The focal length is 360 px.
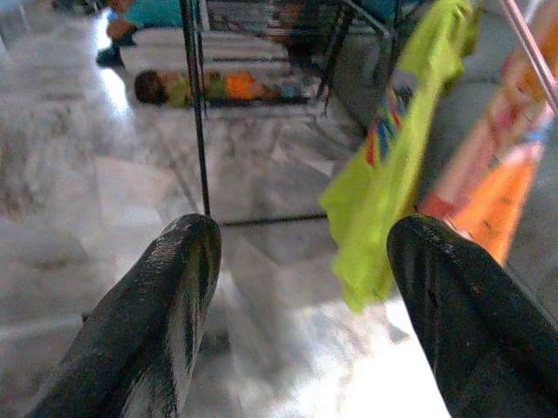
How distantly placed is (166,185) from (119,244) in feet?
0.884

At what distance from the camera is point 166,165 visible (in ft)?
4.085

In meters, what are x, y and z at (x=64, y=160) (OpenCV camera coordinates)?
(-0.754, -0.167, 1.217)

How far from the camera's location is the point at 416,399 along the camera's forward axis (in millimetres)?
772

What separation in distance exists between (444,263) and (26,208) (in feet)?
4.128

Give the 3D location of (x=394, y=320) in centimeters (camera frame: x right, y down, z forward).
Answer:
(28.6, 28.4, 90.1)

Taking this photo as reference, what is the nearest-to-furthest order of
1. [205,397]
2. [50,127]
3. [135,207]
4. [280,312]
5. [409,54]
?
1. [409,54]
2. [205,397]
3. [280,312]
4. [135,207]
5. [50,127]

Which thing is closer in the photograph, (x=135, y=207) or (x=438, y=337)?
(x=438, y=337)

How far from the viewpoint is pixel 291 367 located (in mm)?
796

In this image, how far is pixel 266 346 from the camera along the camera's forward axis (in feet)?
2.709

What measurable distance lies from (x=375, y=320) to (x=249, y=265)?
14.14 inches

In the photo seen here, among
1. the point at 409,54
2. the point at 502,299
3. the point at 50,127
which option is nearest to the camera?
the point at 502,299

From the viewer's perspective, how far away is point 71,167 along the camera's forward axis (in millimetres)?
1195

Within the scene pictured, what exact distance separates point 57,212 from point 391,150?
1006 millimetres

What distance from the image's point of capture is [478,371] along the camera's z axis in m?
0.062

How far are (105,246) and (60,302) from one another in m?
0.178

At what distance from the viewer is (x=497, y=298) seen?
0.062 m

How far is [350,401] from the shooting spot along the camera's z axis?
758mm

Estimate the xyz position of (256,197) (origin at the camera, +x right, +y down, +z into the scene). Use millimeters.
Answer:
(-84, -39, 1173)

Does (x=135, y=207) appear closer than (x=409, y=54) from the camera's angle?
No

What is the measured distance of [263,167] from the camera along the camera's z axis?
4.216 ft

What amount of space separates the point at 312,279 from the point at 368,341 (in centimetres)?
21.0

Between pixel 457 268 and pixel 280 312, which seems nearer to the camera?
pixel 457 268
